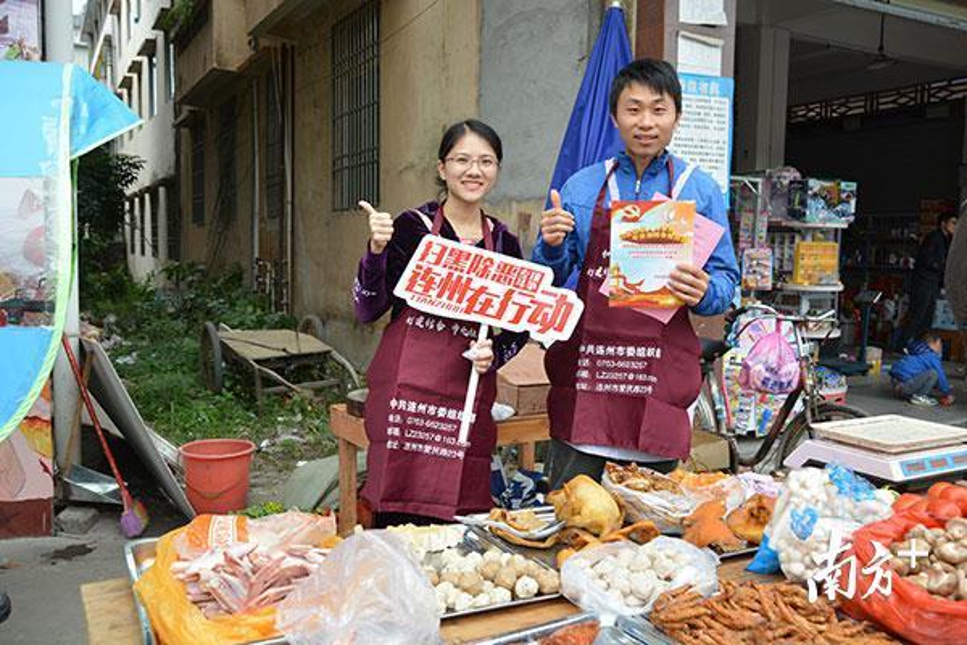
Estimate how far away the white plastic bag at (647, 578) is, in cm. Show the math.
Edges: (560, 588), (718, 566)
Real span: about 35.8 cm
Span in the image = sqrt((718 - 560)^2 + (588 - 566)^2) = 160 px
Focal length: about 800 px
Depth = focal length * real span / span in the image = 800 * 35.8 / 160 = 179.0 cm
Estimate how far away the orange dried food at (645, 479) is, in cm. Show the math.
Edges: (605, 470), (679, 488)
Real span: about 22.0 cm
Span in the image = sqrt((679 - 605)^2 + (488 - 470)^2) = 76 px
Depth = focal length * real span / span in the image = 800 * 22.0 / 76 = 231.6 cm
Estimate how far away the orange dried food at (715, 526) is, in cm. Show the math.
Edges: (685, 539), (741, 539)
Real span: about 14.5 cm
Span in the image = 741 - 685 = 56 px
Depth = focal length * real span / span in the image = 800 * 14.5 / 56 = 207.1 cm
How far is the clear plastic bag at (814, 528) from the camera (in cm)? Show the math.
Edges: (842, 466), (795, 581)
Real span: about 28.8 cm
Span in the image = sqrt((842 - 795)^2 + (581 - 466)^2) = 124 px
Depth = focal length * real span / span in the image = 800 * 28.8 / 124 = 185.8 cm
